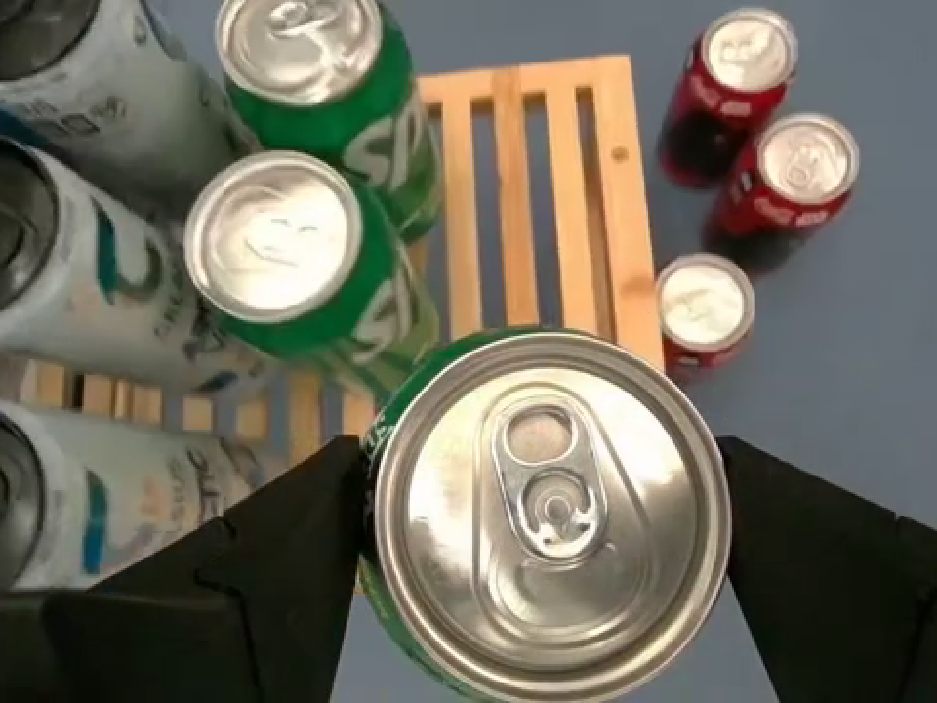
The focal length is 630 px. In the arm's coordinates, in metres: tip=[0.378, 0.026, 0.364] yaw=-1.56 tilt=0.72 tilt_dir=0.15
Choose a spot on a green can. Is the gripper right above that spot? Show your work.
Green can: pixel (547, 518)
Where the gripper would land: (538, 468)
Error right in the picture ≈ 0.002 m
Error up in the picture ≈ -0.011 m
Picture right, in the arm's axes = (cos(yaw), sin(yaw)) = (cos(-1.56), sin(-1.56)) = (0.011, -1.000)
Picture up, in the arm's axes = (-sin(yaw), cos(yaw)) = (1.000, 0.011)
Move = error right * picture right + error up * picture up = 0.002 * (0.011, -1.000) + (-0.011) * (1.000, 0.011) = (-0.011, -0.002) m
Target = tip + move = (0.378, 0.026) + (-0.011, -0.002) = (0.367, 0.024) m
Distance to move = sqrt((-0.011)^2 + (-0.002)^2) = 0.011 m
Lined up (within 0.02 m)? 0.011 < 0.02, so yes
